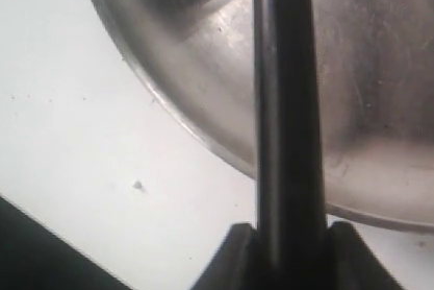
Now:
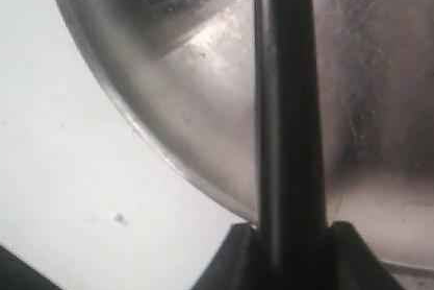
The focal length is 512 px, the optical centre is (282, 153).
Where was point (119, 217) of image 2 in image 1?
[137, 184]
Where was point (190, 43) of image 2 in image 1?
[207, 18]
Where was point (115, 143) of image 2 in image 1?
[133, 114]
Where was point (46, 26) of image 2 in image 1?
[68, 4]
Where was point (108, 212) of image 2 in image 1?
[126, 178]
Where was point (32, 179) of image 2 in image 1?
[54, 149]
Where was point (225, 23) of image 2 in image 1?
out of view
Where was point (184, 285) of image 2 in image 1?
[199, 247]
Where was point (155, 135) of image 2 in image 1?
[173, 103]
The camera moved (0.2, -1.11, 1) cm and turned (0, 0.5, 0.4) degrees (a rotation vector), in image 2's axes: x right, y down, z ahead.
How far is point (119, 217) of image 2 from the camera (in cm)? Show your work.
Match in image 1: (137, 184)
Lens distortion: small
With the camera's turn undone = (137, 184) rotated by (0, -0.5, -0.4) degrees = (132, 185)
Shift in y = 185 - 217 = -32 px
Pixels from centre = 185 - 153 = 32 px
Depth = (focal length * move down - pixels from centre * move ahead) / shift = (512 * (-1.11) - 32 * 1) / (-32) = (-568.32 - 32) / (-32) = -600.32 / (-32) = 18.8 cm
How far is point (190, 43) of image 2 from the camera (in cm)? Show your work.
Match in image 1: (207, 18)
Lens distortion: small
With the camera's turn undone = (207, 18) rotated by (0, -0.5, -0.4) degrees = (201, 18)
Shift in y = 18 - 43 = -25 px
Pixels from centre = 18 - 153 = -135 px
Depth = (focal length * move down - pixels from centre * move ahead) / shift = (512 * (-1.11) - (-135) * 1) / (-25) = (-568.32 - (-135)) / (-25) = -433.32 / (-25) = 17.3 cm
